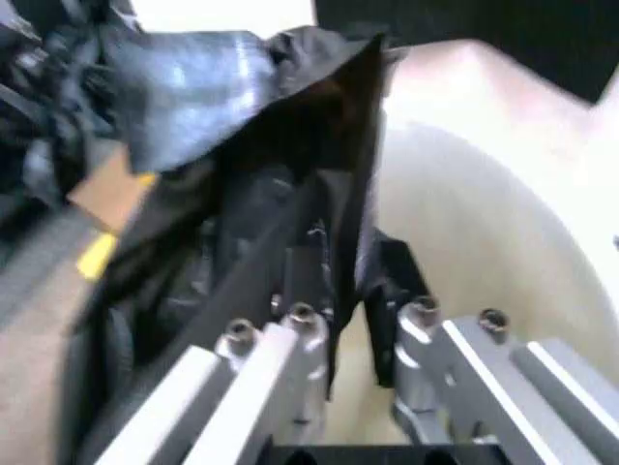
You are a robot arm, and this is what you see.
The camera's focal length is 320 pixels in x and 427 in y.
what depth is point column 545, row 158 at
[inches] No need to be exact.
about 14 inches

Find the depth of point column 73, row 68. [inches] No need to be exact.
about 32 inches

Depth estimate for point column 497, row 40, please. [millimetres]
about 312 millimetres

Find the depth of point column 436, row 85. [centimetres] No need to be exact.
about 38 centimetres

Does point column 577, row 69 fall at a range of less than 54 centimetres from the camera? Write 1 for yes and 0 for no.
1

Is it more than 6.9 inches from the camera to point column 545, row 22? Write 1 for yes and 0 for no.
1

